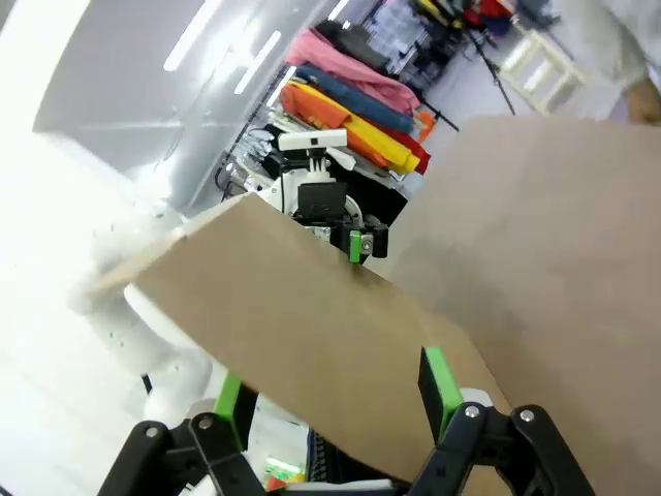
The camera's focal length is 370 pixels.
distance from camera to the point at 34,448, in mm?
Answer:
About 1100 mm from the camera.
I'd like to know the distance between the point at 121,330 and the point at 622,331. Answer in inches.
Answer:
About 34.7 in, straight-line.
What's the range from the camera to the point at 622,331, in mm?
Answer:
Its depth is about 204 mm.
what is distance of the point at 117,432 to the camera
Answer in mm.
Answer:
About 1600 mm.
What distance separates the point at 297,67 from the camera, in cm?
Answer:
It's 169.1 cm away.
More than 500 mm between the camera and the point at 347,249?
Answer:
No.
